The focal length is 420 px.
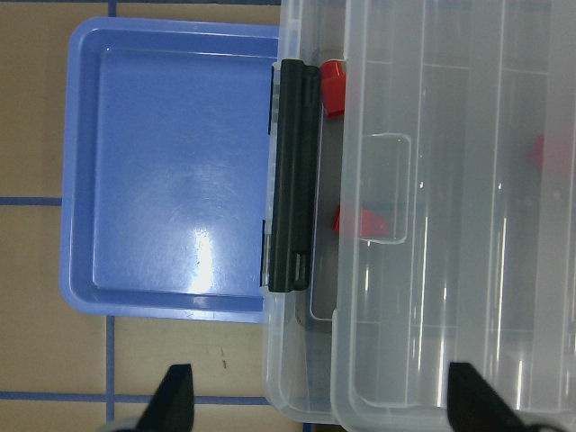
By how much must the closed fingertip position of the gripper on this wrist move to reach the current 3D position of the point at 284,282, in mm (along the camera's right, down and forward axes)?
(-17, -8, 158)

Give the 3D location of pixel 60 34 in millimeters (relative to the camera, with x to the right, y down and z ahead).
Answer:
(-272, -213, 487)

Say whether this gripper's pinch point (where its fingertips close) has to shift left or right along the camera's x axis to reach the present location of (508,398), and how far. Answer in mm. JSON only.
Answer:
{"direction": "right", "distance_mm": 157}

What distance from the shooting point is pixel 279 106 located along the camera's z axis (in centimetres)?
31.9

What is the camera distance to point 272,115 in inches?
12.88

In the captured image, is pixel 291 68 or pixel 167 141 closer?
pixel 291 68

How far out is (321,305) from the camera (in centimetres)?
49.3

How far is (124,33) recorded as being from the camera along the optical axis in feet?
1.536

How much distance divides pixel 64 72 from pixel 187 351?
36.1 centimetres

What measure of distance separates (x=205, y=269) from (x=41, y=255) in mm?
196

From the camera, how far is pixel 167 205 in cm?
49.0

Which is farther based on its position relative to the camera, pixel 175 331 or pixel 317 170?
pixel 175 331

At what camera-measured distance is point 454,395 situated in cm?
13.9

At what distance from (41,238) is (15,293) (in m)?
0.074

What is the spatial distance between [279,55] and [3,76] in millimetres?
371

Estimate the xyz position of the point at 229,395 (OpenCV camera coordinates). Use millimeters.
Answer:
(-74, 216, 499)

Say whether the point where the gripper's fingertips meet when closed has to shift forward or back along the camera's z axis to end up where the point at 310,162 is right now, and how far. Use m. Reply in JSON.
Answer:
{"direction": "forward", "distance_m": 0.164}

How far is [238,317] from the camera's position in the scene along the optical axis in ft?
1.557

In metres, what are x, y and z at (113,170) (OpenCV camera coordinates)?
(-0.209, -0.053, 0.489)

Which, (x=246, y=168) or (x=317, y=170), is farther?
(x=246, y=168)

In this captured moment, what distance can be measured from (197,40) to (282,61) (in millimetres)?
201

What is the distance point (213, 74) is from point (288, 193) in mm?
242

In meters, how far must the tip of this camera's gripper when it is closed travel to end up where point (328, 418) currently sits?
0.189

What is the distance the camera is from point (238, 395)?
499mm

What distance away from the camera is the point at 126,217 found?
0.490 m
